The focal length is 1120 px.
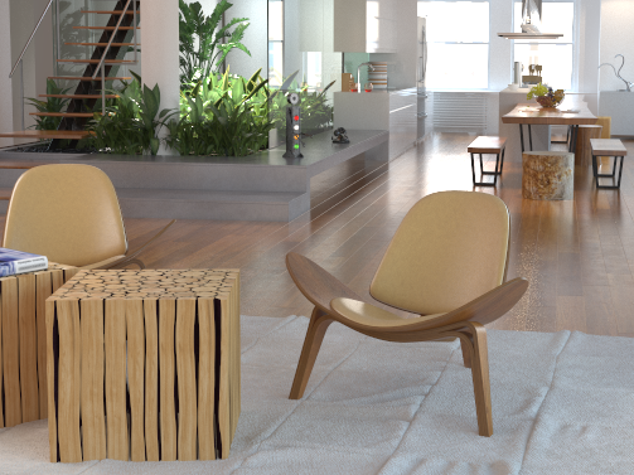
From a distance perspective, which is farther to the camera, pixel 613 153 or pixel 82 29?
pixel 82 29

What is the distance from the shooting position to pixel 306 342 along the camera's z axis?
4.13m

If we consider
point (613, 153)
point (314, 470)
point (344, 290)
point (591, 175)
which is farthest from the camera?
point (591, 175)

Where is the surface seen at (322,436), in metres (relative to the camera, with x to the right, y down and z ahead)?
(0.02, 0.66, 3.78)

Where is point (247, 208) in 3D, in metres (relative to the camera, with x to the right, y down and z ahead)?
(-0.52, -0.22, 8.58)

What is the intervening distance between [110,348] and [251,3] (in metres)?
11.0

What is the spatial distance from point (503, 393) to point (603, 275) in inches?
96.1

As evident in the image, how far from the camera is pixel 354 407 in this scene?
402cm

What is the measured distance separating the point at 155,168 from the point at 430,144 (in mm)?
7069

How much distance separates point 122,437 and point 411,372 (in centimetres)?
131

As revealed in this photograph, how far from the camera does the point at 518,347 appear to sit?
4870 millimetres

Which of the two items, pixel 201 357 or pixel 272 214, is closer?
pixel 201 357

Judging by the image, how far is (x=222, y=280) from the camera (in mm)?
3797

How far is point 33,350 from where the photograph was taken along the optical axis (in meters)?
3.95

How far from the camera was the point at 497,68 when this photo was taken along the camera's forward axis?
17.8m

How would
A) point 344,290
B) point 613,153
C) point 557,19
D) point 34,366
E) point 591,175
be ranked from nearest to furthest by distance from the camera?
1. point 34,366
2. point 344,290
3. point 613,153
4. point 591,175
5. point 557,19

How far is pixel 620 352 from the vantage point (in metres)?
4.76

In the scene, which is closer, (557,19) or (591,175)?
(591,175)

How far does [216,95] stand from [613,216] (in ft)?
13.2

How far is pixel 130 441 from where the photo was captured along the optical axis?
11.8ft

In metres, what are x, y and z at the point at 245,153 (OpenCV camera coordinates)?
(-0.66, -0.78, 10.39)

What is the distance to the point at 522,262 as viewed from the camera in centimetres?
683

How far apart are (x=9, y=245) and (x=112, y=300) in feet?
6.05
